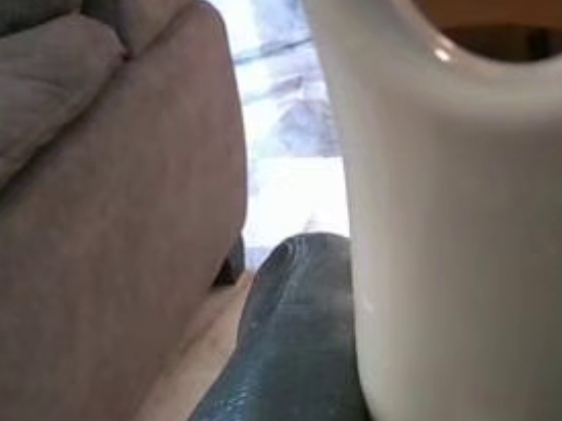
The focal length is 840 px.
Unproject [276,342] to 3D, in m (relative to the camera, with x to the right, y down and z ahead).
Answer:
(0.000, 0.011, 0.071)

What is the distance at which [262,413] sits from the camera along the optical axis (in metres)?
0.064

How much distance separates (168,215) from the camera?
3.383ft

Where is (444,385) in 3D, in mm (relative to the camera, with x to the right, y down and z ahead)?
(12, 12, 58)

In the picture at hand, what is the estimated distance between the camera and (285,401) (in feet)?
0.212

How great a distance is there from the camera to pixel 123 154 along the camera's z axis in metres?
0.946

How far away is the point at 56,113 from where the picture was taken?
2.879 ft

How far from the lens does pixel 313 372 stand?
0.219 ft

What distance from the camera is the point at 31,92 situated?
2.845 feet

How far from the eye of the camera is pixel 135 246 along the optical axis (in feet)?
3.191

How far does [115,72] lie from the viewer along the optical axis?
972mm

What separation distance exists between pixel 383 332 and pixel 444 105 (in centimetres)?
1.7

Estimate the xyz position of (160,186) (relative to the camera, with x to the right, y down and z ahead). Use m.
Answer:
(-0.139, -0.028, 1.011)
